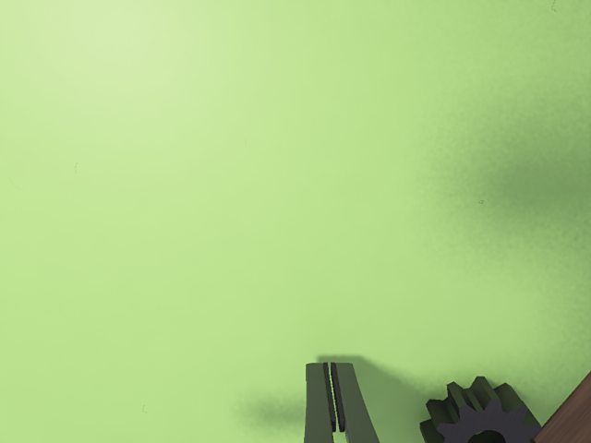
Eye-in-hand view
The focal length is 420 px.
Looking through the camera, the spot at (x=71, y=317) is about 149 mm away.
Looking through the camera, the gear at (x=479, y=415) is about 148 mm away.
Looking through the camera, the spot at (x=470, y=347) is about 154 mm away.
Looking through the camera, the spot at (x=46, y=211) is about 138 mm away.
